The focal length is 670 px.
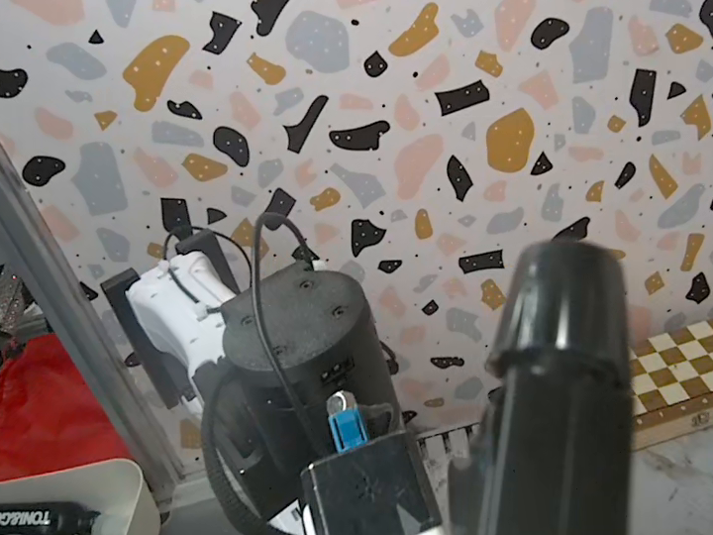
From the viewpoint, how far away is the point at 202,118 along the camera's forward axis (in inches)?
25.87

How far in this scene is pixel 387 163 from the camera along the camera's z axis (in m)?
0.694

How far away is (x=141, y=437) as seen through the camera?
793mm

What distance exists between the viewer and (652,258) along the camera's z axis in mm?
770

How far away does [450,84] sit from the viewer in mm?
658

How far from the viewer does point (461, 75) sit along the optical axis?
654mm

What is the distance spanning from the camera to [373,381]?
0.876ft

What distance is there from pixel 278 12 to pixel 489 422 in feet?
1.972

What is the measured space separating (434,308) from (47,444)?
1.571ft

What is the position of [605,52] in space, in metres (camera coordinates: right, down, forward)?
(0.255, -0.204, 0.648)

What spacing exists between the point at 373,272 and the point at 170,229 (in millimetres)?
217

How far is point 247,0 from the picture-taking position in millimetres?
609

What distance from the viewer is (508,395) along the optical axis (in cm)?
6.5

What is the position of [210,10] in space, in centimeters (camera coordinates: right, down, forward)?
(-12.5, -21.2, 61.1)

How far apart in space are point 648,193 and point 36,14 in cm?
62.6

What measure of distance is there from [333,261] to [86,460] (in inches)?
14.69

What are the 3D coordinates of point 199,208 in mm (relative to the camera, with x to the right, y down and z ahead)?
(-153, -56, 701)

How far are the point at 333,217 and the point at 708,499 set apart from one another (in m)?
0.472
